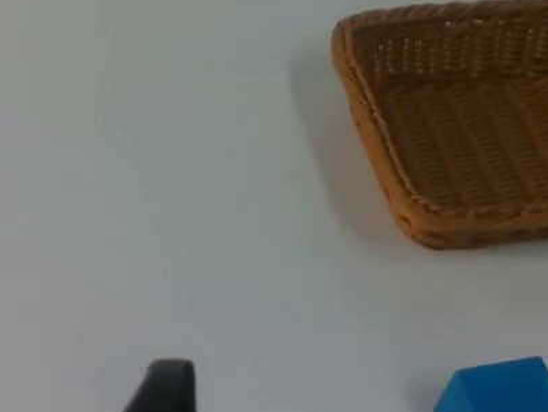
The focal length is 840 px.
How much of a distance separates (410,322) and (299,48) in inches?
9.97

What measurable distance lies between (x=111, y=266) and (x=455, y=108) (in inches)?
11.20

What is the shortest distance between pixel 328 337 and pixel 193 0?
32.5 cm

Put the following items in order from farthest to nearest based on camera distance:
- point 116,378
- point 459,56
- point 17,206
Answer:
point 459,56
point 17,206
point 116,378

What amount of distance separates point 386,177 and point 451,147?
4.38 inches

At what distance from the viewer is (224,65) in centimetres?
64.8

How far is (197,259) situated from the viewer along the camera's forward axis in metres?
0.532

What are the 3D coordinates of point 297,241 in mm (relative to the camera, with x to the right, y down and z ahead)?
(15, 23, 552)

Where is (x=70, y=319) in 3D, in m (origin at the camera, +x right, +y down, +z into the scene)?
(-0.121, 0.067, 0.493)

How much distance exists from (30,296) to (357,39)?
288mm

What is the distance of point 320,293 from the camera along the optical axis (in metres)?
0.529

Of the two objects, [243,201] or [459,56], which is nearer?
[243,201]

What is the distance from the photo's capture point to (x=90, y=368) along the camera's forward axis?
47.6cm

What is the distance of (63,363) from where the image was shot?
47.5 cm

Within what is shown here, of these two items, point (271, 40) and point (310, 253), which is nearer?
point (310, 253)

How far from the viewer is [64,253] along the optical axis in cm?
52.1

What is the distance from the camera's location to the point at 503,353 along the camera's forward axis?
520 mm

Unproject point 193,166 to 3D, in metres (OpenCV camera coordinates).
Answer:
(-0.056, -0.028, 0.580)

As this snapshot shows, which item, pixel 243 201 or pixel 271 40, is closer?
pixel 243 201

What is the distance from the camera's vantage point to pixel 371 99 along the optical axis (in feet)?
1.806

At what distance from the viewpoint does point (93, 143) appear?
0.581 m

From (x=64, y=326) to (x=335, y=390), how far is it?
16.2 centimetres

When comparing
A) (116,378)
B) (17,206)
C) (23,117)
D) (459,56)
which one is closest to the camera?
(116,378)
